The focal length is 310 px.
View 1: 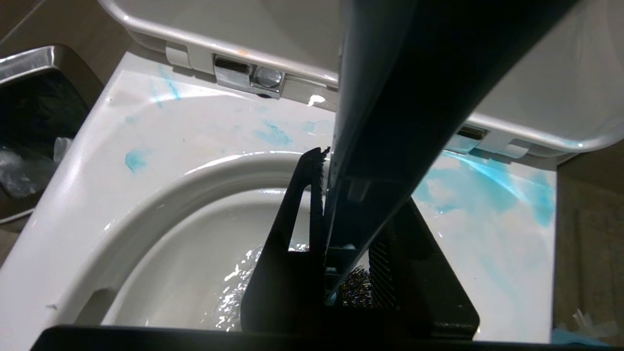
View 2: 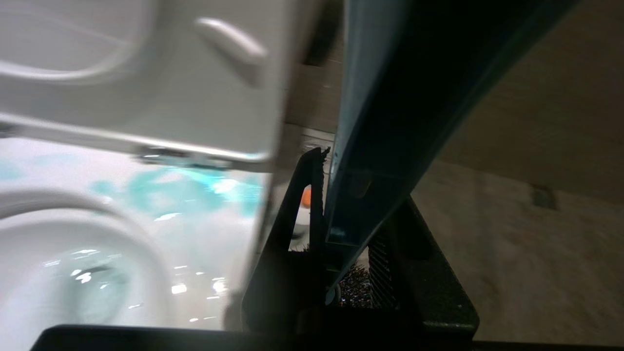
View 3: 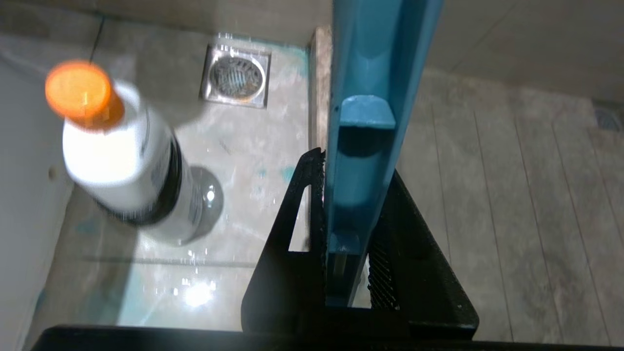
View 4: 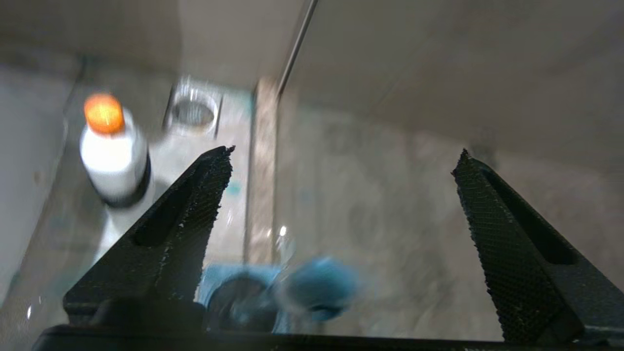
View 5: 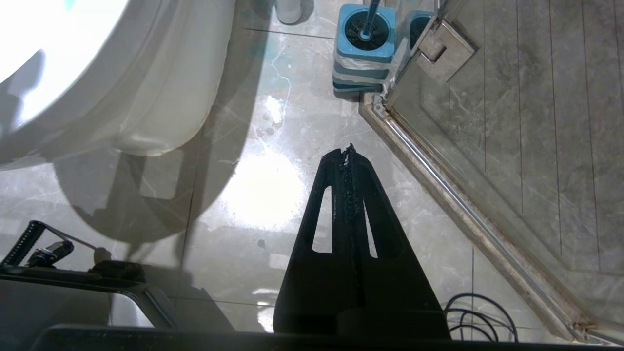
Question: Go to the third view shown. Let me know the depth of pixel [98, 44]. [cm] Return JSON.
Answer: {"result_cm": 44.6}

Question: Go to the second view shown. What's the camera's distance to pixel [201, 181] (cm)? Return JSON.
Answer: {"result_cm": 36.8}

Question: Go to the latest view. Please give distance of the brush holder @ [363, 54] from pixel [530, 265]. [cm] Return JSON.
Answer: {"result_cm": 49.0}

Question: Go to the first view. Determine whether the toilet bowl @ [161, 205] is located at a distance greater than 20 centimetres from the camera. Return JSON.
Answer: {"result": true}

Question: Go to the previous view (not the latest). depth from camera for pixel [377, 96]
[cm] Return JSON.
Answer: {"result_cm": 70.1}

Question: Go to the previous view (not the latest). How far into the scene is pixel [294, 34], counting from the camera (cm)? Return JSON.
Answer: {"result_cm": 57.9}

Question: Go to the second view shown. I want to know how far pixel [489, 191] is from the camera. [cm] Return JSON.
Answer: {"result_cm": 98.6}

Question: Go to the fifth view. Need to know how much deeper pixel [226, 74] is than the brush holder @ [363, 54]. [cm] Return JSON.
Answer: {"result_cm": 16.8}

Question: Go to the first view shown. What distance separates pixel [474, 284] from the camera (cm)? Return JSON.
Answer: {"result_cm": 24.8}

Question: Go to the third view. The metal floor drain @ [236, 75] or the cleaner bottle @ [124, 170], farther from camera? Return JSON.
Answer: {"result": "metal floor drain"}

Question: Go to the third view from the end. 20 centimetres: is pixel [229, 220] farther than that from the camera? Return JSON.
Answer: {"result": true}

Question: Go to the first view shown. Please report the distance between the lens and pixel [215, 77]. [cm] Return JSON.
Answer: {"result_cm": 27.9}

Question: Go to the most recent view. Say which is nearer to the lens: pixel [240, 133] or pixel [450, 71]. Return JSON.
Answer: {"result": "pixel [450, 71]"}

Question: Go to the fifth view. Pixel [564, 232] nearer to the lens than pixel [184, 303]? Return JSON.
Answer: {"result": true}

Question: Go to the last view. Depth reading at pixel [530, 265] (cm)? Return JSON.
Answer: {"result_cm": 58.3}

